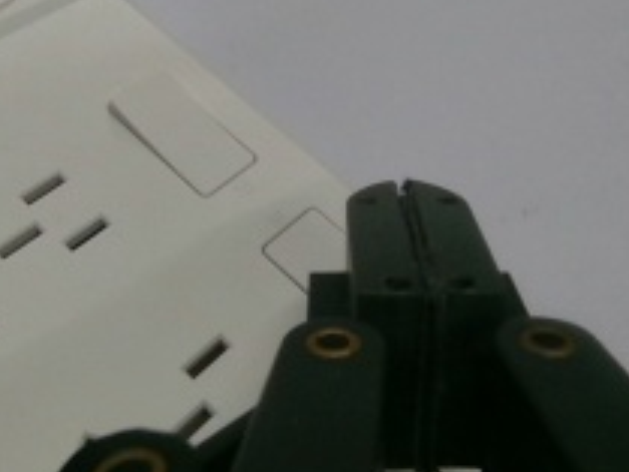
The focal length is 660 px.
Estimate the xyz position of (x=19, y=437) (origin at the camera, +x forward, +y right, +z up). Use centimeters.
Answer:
(9.8, -4.3, -2.9)

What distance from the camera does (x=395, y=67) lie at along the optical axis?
0.178 m

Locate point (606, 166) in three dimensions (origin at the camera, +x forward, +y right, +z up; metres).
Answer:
(0.169, 0.077, 0.018)

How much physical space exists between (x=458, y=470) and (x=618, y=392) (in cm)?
2.8

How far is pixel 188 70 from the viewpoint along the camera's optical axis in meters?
0.137

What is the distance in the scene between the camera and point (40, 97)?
12.9cm

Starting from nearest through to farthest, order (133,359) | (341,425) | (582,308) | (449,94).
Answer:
(341,425), (133,359), (582,308), (449,94)

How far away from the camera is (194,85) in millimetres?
135

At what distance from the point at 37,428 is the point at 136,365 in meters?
0.016

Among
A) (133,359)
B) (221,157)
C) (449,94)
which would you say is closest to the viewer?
(133,359)

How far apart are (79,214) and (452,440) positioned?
0.246ft

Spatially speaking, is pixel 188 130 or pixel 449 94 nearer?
pixel 188 130

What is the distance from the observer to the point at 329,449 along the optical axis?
0.187 feet

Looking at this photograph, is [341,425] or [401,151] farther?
[401,151]

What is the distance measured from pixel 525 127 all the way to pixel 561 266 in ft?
0.137

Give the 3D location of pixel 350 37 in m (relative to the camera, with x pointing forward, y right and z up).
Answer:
(0.182, 0.010, 0.056)

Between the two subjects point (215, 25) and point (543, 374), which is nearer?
point (543, 374)

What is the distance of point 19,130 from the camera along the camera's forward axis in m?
0.125

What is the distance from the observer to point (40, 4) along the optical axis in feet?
0.458

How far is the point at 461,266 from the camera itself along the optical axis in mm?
83

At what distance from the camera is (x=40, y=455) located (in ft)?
0.319

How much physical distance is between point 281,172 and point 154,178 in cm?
2.4

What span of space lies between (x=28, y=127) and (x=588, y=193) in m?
0.131
